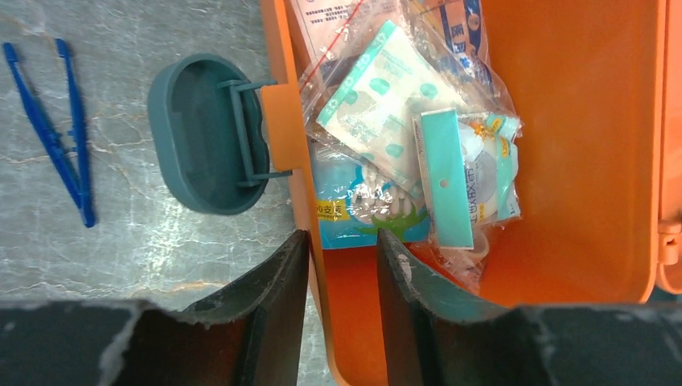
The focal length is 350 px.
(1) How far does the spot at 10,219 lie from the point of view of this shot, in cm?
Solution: 20.3 centimetres.
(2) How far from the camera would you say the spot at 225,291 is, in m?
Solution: 0.084 metres.
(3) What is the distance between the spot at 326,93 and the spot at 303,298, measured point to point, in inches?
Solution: 4.3 inches.
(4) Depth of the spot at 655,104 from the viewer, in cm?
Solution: 14.6 centimetres.
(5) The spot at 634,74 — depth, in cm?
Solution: 15.1 centimetres.
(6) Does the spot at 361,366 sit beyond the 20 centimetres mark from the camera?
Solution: No.
